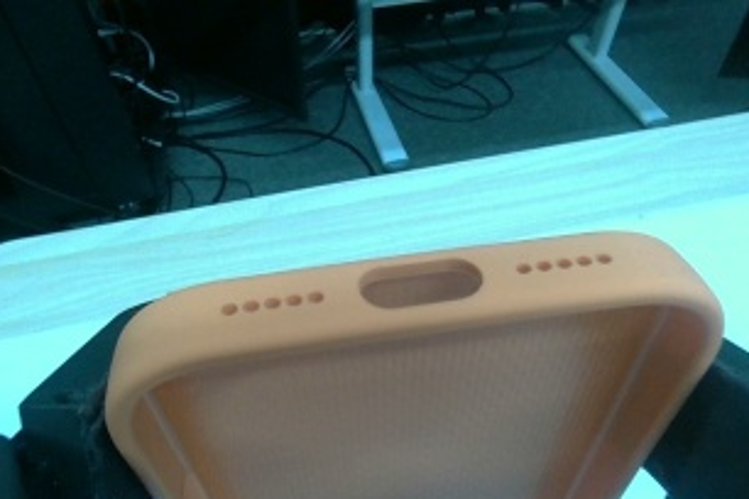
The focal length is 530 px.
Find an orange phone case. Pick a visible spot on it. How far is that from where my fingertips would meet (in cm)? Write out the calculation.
Where the fingertips would meet: at (395, 329), depth ~ 11.4 cm
Orange phone case: at (419, 282), depth ~ 6.4 cm
Ahead = object depth - fingertip depth = 6.4 - 11.4 = -5.0 cm
Right of the fingertips ~ -0.1 cm
Down from the fingertips ~ -0.9 cm
Total distance = sqrt(ahead**2 + right**2 + down**2) = sqrt((-5.0)**2 + (-0.1)**2 + (-0.9)**2) = 5.1 cm
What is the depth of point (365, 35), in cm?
149.9
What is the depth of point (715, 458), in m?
0.072
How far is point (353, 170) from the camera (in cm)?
146.8
